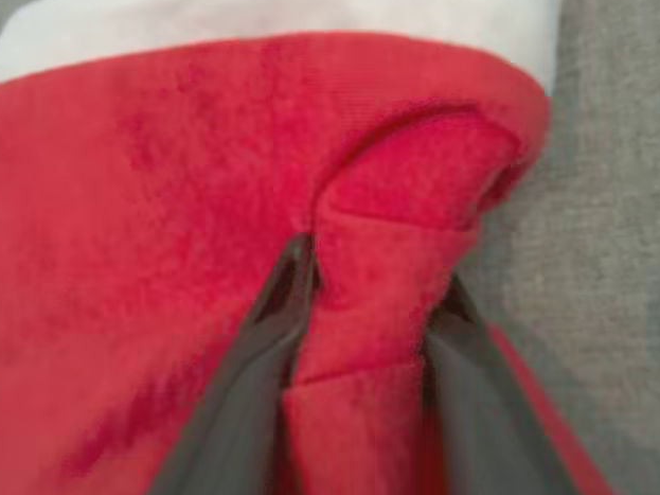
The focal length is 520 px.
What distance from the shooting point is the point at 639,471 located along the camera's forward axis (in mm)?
79

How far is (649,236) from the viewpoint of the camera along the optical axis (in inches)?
3.12

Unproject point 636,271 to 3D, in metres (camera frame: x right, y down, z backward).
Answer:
(0.047, 0.004, -0.080)

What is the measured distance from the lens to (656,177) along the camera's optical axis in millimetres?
79

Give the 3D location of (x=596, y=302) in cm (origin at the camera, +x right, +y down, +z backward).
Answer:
(4.2, 0.9, -8.3)

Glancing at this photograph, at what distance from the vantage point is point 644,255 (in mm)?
79

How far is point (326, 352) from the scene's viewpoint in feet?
0.243

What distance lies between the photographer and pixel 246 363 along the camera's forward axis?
72 millimetres

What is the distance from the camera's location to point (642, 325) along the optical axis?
79 millimetres

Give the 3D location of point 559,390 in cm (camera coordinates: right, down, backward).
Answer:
(3.7, 2.3, -8.5)

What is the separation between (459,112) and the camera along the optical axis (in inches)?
3.16

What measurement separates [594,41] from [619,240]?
0.033 m

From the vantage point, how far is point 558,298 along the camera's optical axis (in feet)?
0.280
